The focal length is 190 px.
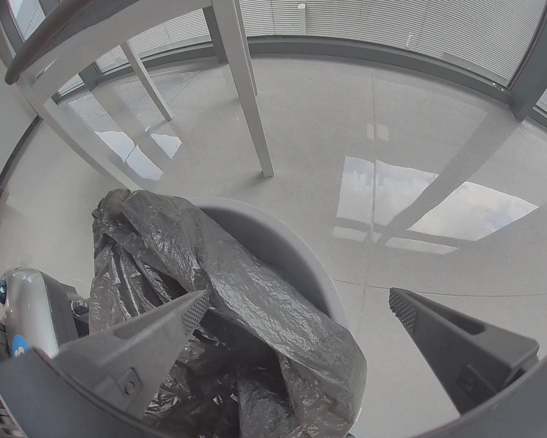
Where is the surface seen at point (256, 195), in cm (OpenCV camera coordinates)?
(-3.8, -5.3, 43.7)

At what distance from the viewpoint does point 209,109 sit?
0.606m

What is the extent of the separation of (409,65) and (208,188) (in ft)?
3.066

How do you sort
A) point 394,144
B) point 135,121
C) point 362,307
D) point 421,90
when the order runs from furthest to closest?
point 135,121, point 421,90, point 394,144, point 362,307

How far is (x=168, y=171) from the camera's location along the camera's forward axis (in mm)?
520

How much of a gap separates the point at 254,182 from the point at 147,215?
34.1cm

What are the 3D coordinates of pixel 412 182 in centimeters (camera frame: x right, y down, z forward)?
(33.0, -8.0, 37.9)

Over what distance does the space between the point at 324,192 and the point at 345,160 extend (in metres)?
0.106

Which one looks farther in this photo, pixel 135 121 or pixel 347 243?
pixel 135 121

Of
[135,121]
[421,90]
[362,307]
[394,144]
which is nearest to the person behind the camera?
[362,307]

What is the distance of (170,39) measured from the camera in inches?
30.77

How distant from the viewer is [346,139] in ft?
1.504

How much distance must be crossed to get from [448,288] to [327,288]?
0.358 metres

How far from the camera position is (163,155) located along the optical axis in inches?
21.70

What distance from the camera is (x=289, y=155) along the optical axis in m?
0.468

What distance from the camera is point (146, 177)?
1.729 ft

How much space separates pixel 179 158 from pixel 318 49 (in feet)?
2.389

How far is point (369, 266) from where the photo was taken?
1.101 ft

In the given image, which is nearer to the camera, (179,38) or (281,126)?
(281,126)

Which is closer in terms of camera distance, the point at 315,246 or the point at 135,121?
the point at 315,246

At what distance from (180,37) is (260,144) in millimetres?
1099

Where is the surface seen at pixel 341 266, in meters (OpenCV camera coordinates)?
(0.126, 0.092, 0.346)

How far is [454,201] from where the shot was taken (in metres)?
0.339
